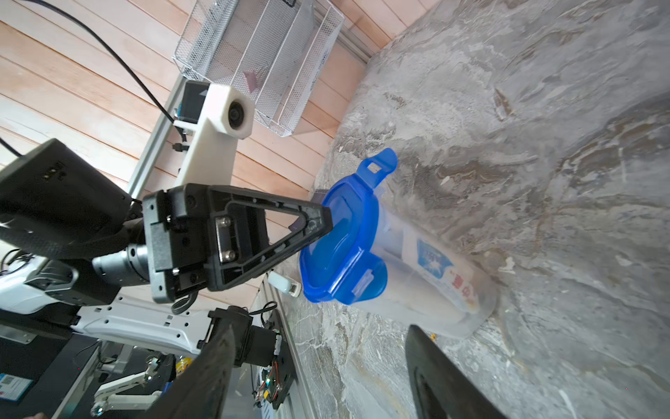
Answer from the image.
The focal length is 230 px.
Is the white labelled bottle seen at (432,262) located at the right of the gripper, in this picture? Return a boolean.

True

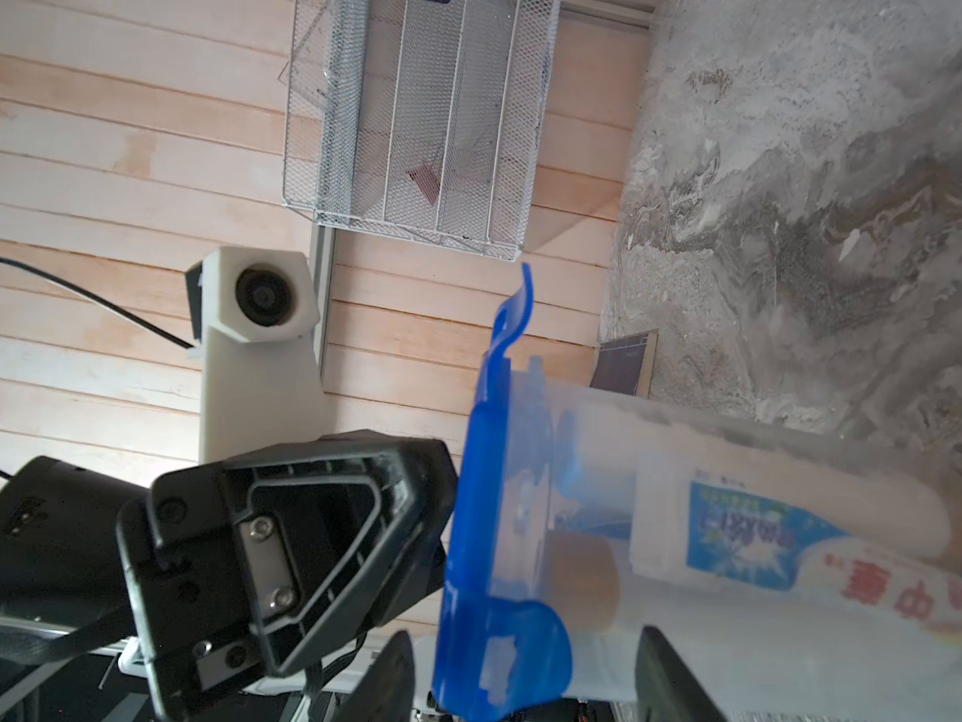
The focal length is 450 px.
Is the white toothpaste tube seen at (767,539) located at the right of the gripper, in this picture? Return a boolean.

True

